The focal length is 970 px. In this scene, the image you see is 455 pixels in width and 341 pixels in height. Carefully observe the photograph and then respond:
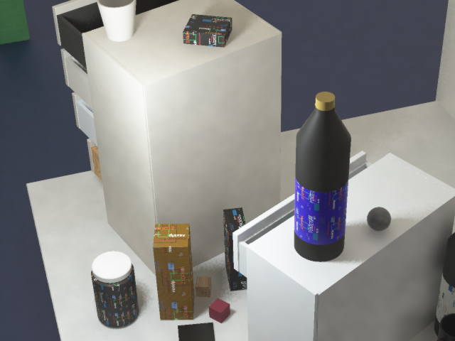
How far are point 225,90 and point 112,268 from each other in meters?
0.42

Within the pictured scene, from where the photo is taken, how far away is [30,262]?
3.19 m

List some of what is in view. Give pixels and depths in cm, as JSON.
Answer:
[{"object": "box", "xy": [173, 271], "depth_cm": 192.2}, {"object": "bottle", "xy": [321, 182], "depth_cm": 155.1}]

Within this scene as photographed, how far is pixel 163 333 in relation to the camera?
1.98 metres

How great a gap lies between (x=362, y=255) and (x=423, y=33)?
2797 millimetres

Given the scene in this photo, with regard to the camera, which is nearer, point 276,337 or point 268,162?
point 276,337

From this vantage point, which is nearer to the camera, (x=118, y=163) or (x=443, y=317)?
(x=443, y=317)

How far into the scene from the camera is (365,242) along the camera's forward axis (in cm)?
169.4

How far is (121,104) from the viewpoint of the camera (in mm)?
1902

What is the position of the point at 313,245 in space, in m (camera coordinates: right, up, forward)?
(0.145, -0.127, 1.638)

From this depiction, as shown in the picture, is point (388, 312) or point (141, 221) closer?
point (388, 312)

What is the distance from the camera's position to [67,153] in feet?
12.00

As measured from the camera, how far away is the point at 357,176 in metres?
1.84

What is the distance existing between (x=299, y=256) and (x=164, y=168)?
15.24 inches

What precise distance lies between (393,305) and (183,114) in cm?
54.3

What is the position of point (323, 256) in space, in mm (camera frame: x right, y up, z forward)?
(165, -146, 1651)

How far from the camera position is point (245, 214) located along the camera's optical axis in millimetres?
2142

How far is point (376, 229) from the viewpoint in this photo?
1699mm
